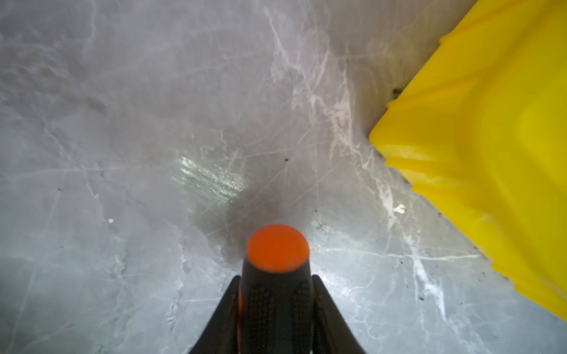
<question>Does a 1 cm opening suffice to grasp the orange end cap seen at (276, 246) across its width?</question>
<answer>No</answer>
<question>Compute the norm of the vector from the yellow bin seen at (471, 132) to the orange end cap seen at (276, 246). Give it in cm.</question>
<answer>6.0 cm</answer>
